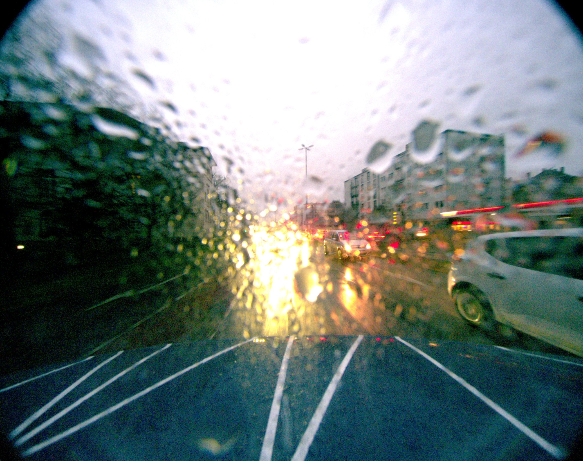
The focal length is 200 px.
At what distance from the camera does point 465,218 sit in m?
35.3

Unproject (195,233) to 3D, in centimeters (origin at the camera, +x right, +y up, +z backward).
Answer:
(-1285, -14, -2710)

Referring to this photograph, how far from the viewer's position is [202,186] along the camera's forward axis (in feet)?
89.5

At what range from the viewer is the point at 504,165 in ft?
121

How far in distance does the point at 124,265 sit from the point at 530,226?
58.7 m

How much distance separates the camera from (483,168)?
36.3 metres

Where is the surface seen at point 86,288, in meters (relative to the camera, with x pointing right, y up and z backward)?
(-6.46, -1.72, -6.40)

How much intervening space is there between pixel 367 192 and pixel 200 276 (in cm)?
5635

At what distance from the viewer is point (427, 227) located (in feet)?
111

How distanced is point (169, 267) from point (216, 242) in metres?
23.1

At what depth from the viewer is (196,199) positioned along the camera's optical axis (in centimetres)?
2724

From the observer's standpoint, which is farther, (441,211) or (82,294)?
(441,211)

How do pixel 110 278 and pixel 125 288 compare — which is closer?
pixel 125 288

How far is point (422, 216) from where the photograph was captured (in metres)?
39.9

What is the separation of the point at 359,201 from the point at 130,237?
5515cm

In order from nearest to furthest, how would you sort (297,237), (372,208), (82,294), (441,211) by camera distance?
(82,294)
(297,237)
(441,211)
(372,208)

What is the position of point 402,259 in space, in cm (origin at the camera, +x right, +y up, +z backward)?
(516, -127, -962)

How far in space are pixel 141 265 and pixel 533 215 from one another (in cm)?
5878

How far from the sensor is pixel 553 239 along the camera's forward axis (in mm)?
26068

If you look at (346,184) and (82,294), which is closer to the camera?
(82,294)

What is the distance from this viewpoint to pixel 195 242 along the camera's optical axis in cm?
2714

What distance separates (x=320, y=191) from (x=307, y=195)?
1.95m

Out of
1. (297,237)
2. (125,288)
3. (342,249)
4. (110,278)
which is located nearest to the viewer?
(125,288)
